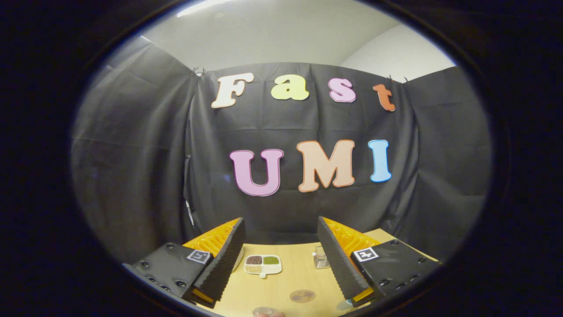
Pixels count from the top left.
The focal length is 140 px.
the white divided dish at (x=263, y=265) observed depth (cm) = 45.2
proximity winner the surface at (x=385, y=249) vs the surface at (x=263, y=212) = surface at (x=385, y=249)
the surface at (x=341, y=200) ↔ the surface at (x=239, y=166) distance (cm) = 62.8
Distance (the white divided dish at (x=263, y=265), the surface at (x=245, y=189)) (cm) = 46.7
the surface at (x=341, y=200) distance from viewpoint (cm) = 79.4
